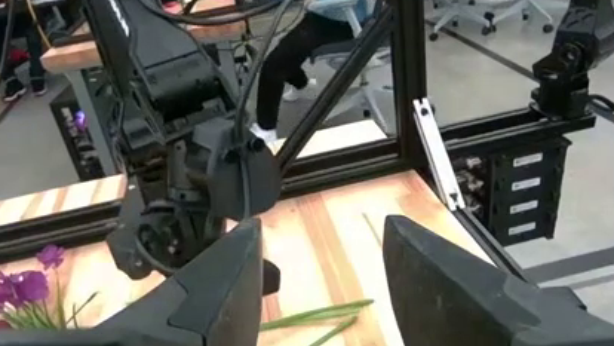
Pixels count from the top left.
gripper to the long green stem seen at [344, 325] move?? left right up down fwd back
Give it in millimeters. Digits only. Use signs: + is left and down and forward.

-49, +265, +291

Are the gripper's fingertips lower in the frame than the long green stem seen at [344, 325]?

no

